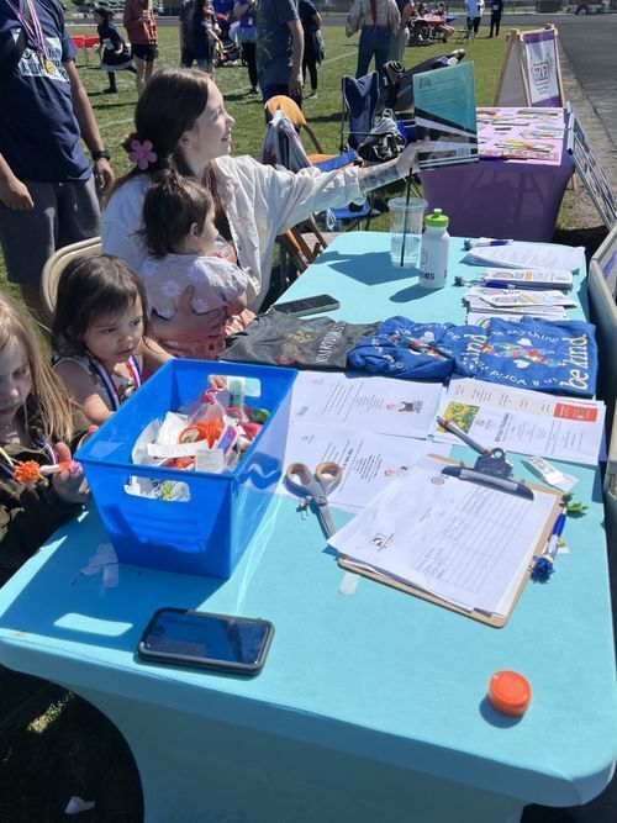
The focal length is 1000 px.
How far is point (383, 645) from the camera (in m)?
1.244
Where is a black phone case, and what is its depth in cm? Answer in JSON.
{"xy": [205, 660], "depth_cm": 121.9}
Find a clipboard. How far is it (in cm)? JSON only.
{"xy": [523, 580], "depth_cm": 132.0}
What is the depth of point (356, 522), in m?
1.436
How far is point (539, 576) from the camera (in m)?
1.336
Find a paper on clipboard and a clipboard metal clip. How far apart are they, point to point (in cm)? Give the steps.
Paper on clipboard: at (448, 538), depth ≈ 138.9 cm
Clipboard metal clip: at (491, 474), depth ≈ 151.7 cm
Offset across the image ≈ 11.6 cm
Depth offset = 151.7 − 138.9 = 12.8 cm
Distance = √(offset across the image² + depth offset²) = √(11.6² + 12.8²) = 17.3 cm
